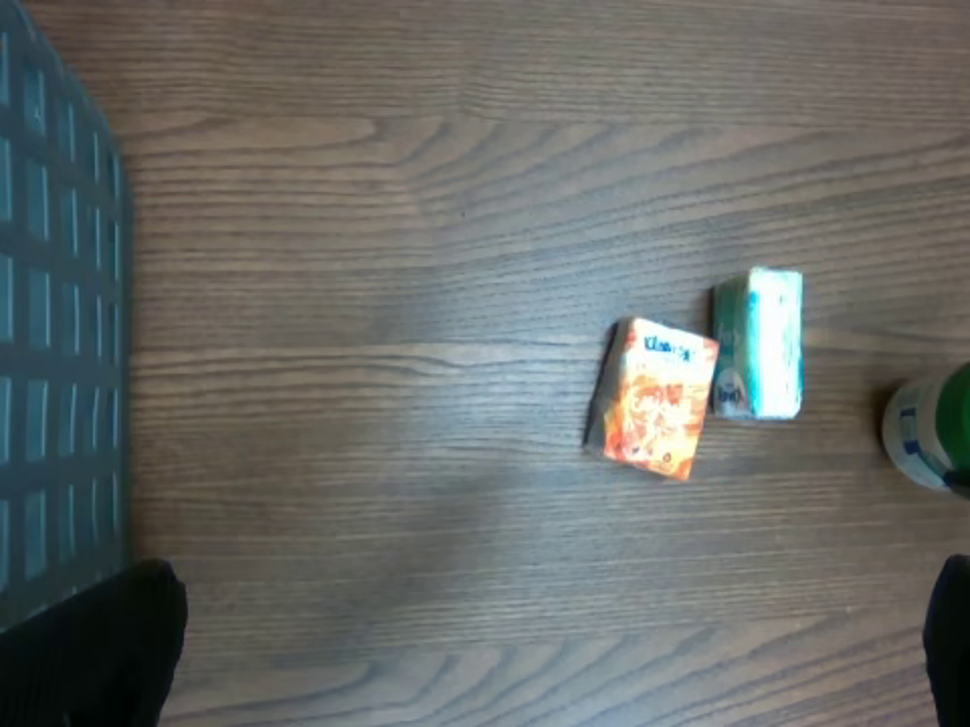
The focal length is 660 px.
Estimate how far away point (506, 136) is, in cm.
36.2
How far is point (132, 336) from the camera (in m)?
0.326
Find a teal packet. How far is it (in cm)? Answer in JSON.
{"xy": [760, 295], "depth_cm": 32.4}
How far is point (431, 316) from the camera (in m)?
0.349
